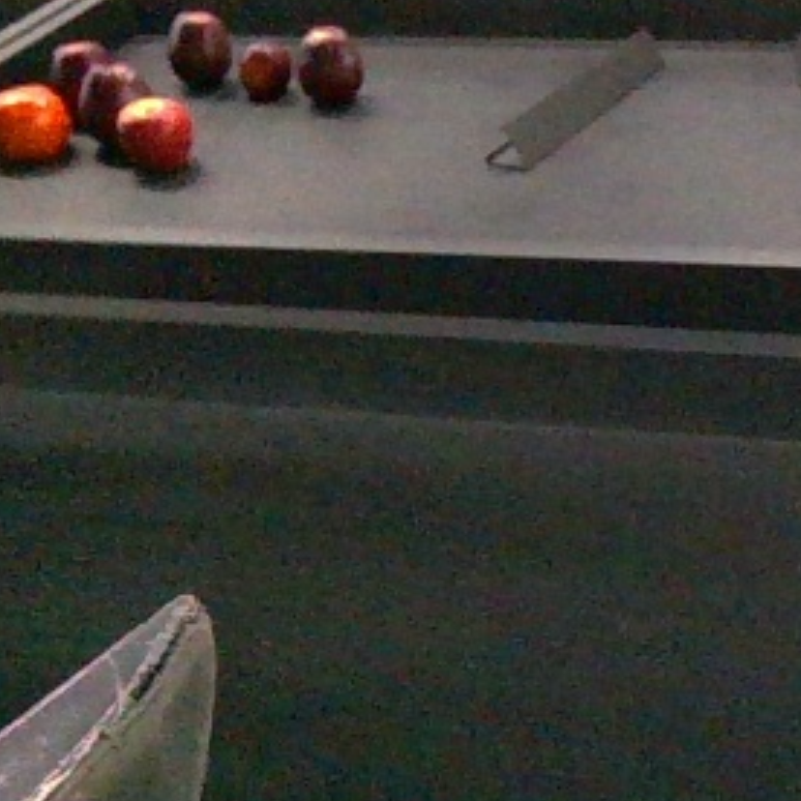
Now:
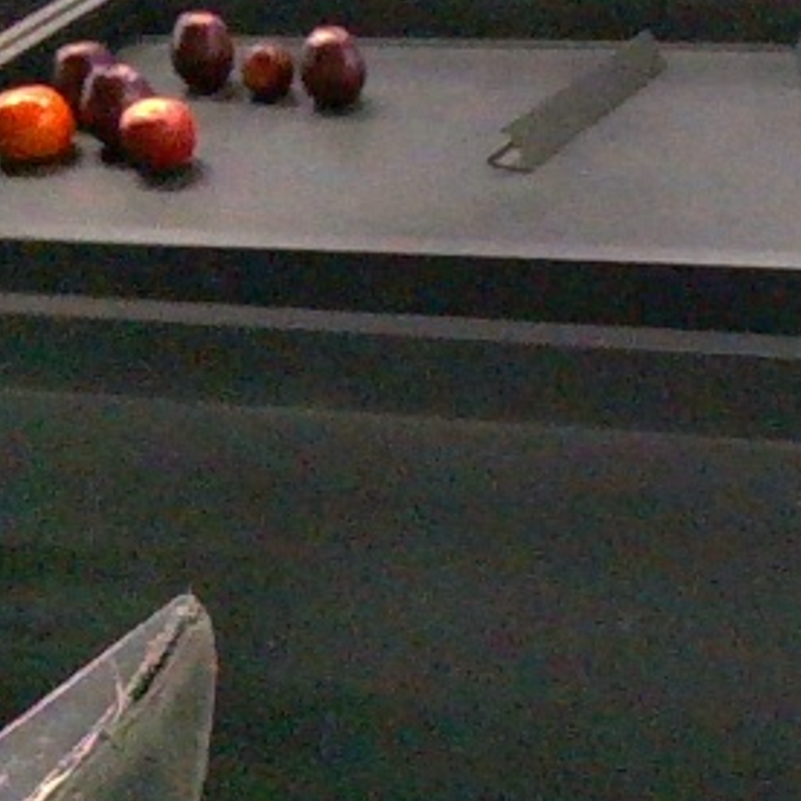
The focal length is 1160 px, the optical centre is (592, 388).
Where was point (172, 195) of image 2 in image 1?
[169, 195]
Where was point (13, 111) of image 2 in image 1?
[10, 111]
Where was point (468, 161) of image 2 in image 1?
[465, 160]
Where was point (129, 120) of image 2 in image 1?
[126, 119]
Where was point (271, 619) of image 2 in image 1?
[268, 619]
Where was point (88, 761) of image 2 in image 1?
on the gripper
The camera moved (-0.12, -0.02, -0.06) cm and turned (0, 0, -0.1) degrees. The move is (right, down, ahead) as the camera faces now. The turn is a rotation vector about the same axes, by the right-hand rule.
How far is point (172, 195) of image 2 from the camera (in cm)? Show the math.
Same point in image 1: (169, 195)
Lens distortion: small
With the camera's turn undone = (169, 195) rotated by (0, 0, 0.1) degrees = (169, 194)
Parallax in x = 169 - 172 = -3 px, too small to triangulate
Estimated depth: about 114.1 cm
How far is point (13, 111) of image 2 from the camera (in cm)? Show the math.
Same point in image 1: (10, 111)
Lens distortion: small
With the camera's turn undone = (10, 111) rotated by (0, 0, 0.1) degrees = (10, 110)
Parallax in x = 10 - 13 = -3 px, too small to triangulate
Estimated depth: about 120.8 cm
